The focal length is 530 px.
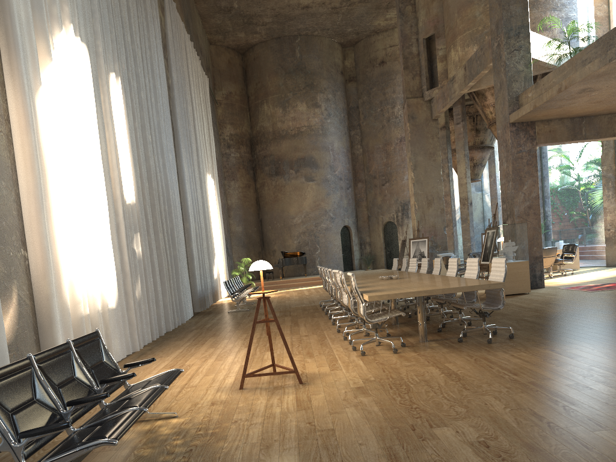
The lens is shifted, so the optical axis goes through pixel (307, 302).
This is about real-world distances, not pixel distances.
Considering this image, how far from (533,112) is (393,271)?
4.47m

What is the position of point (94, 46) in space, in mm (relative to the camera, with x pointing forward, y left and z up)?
(7605, 3068, 3689)

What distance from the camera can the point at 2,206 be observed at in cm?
499

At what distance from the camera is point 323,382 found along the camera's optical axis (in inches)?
209

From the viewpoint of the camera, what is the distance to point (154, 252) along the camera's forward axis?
987cm

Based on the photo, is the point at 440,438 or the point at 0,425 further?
the point at 440,438

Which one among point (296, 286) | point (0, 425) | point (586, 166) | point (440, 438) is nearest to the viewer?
point (0, 425)

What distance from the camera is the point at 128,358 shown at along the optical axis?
8.01 meters

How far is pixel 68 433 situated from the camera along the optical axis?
3371mm

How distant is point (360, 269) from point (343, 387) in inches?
885

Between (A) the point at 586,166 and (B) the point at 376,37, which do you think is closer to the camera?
(B) the point at 376,37

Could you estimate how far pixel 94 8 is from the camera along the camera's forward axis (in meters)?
7.69

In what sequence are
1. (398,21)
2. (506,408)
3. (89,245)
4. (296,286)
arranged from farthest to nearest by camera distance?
(296,286), (398,21), (89,245), (506,408)

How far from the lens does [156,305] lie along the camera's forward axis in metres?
9.61

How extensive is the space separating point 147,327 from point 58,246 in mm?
3335

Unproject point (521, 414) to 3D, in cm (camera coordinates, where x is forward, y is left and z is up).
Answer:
(380, -153, -81)

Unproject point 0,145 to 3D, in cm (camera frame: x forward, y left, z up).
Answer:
(506, 294, 150)

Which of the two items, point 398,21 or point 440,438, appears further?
point 398,21

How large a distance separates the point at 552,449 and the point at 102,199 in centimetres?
639

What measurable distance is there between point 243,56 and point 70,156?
22642 mm

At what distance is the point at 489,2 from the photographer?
1250 centimetres

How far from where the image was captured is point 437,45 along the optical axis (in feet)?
58.9

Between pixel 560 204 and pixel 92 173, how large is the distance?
34.3 m
